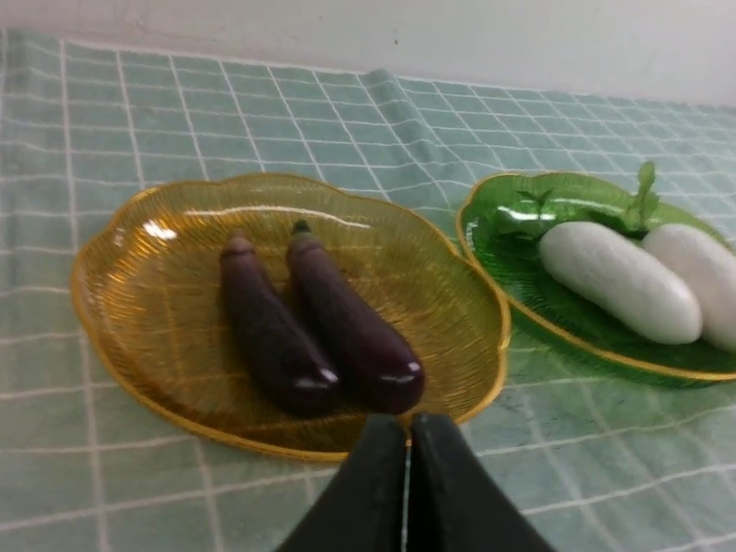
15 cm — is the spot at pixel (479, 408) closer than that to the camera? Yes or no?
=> no
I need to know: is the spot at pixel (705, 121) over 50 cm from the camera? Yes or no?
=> yes
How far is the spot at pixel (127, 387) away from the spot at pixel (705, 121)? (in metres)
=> roughly 0.845 m
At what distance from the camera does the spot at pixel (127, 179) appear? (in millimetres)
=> 544 mm or so.
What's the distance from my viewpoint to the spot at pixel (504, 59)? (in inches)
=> 34.8 in.
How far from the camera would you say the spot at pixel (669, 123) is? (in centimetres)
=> The spot at pixel (669, 123) sits about 91.5 cm away.
